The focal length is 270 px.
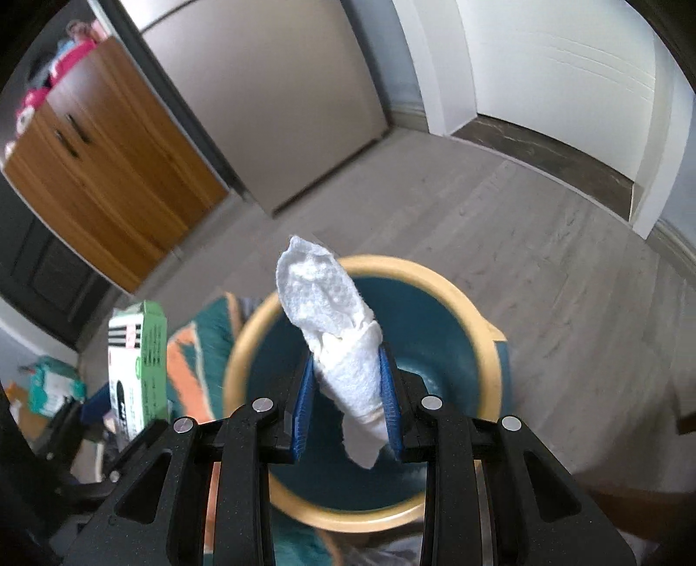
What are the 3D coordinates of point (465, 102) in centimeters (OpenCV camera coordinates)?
(43.4, -68.8, 75.3)

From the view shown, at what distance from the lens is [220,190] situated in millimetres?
882

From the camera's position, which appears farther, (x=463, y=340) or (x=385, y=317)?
(x=385, y=317)

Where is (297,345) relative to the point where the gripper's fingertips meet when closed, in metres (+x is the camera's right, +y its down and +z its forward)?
(-0.063, 0.033, 0.189)

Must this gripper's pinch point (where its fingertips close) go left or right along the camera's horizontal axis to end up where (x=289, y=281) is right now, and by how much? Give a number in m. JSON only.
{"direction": "left", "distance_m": 0.024}

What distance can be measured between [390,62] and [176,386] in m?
1.06

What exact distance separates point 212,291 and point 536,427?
887 mm

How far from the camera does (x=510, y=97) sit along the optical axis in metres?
0.66

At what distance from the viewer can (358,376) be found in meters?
0.10

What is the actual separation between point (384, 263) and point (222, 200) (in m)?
0.88

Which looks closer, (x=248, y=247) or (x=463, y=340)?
(x=463, y=340)

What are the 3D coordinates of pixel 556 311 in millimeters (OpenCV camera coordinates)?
(402, 46, 404)

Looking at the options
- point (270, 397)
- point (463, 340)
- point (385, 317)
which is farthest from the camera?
point (385, 317)

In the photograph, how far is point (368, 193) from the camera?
74.9 centimetres

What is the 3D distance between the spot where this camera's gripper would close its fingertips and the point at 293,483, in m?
0.17

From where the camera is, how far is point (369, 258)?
27.0 centimetres

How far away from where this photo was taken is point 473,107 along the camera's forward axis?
0.79 metres

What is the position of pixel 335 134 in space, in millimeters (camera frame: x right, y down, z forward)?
(-44, -497, 770)

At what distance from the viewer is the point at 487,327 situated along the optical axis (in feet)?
0.64

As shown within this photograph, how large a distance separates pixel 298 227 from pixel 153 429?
2.370 feet

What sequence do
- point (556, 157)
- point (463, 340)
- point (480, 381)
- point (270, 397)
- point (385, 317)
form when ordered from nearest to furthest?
point (270, 397) → point (480, 381) → point (463, 340) → point (385, 317) → point (556, 157)

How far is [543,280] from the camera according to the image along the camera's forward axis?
1.454 feet

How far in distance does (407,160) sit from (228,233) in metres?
0.68

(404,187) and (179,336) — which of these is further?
(404,187)

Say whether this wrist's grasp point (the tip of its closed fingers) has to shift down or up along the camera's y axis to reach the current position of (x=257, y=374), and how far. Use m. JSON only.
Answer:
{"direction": "down", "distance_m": 0.058}

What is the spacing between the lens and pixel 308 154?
2.488ft

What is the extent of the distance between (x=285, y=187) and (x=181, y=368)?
63.5 cm
